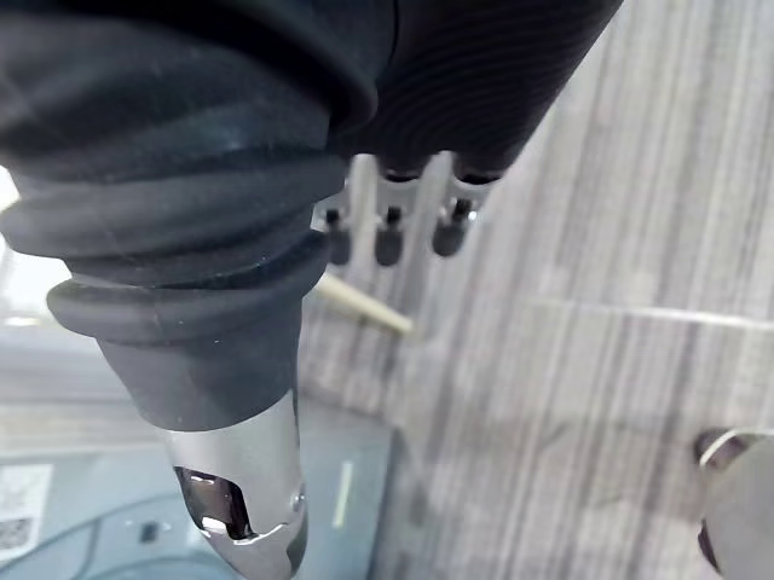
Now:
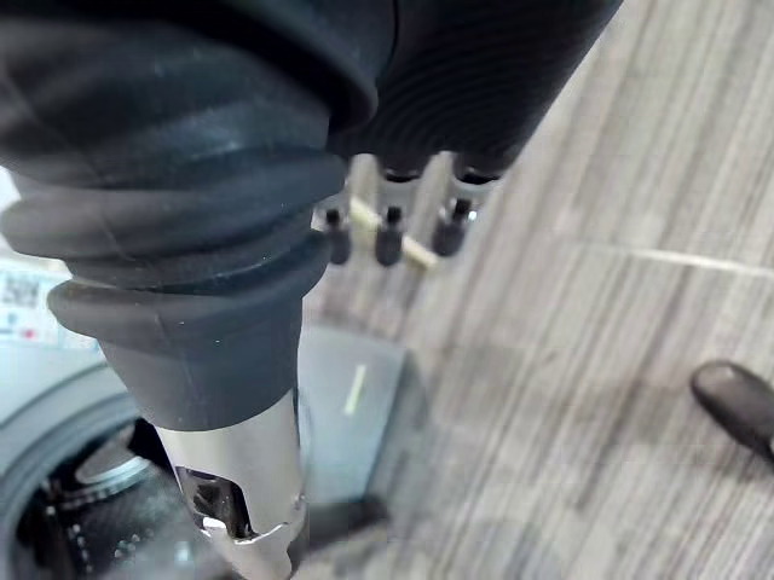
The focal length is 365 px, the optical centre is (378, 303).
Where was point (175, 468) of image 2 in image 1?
on the gripper
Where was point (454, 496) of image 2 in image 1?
out of view
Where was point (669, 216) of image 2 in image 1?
[662, 271]
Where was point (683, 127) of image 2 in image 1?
[659, 180]
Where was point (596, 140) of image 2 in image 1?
[570, 195]
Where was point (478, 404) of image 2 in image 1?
[484, 490]
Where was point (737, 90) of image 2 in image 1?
[708, 141]
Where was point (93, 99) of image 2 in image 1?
on the gripper
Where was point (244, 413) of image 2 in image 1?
on the gripper
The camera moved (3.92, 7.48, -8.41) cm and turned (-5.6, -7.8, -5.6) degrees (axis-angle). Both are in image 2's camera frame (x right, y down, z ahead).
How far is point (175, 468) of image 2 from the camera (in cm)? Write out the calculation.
In image 1: it moves with the camera, so can't triangulate
Depth ~ 7.2 cm
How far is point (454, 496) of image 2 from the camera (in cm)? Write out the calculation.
In image 1: out of view, so can't triangulate
Depth ~ 67.3 cm
